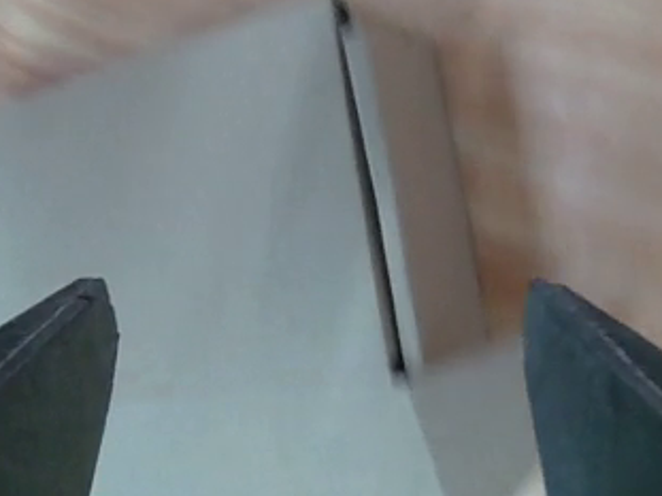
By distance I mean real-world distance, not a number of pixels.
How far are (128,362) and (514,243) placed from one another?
0.110 m

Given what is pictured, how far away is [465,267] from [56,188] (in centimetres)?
11.7

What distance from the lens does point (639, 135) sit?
0.233 m

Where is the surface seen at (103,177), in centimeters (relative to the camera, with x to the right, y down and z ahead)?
(-6.2, -1.9, 24.9)

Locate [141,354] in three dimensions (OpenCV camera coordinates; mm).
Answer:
(-51, 28, 248)

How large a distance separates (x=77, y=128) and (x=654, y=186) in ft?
0.510

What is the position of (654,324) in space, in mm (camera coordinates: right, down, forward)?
(83, 19, 238)

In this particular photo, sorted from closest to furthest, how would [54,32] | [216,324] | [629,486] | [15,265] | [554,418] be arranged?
[629,486], [554,418], [216,324], [15,265], [54,32]

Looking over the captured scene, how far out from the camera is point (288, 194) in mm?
222

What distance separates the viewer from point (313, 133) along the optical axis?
217mm

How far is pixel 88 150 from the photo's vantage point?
0.825 feet

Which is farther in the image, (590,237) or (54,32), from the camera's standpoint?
(54,32)

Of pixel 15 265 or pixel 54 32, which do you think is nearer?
pixel 15 265

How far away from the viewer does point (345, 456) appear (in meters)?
0.224

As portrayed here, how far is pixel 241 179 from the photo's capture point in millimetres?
228

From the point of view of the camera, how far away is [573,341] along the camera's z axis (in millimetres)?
117

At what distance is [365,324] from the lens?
21.5cm

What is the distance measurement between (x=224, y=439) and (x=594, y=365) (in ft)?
0.485

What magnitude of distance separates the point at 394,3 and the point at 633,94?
72 millimetres

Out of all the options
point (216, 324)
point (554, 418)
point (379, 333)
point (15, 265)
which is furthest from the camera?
point (15, 265)

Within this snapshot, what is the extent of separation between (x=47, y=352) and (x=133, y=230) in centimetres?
13.6

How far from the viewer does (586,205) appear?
0.241 m

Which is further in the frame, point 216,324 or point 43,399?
point 216,324
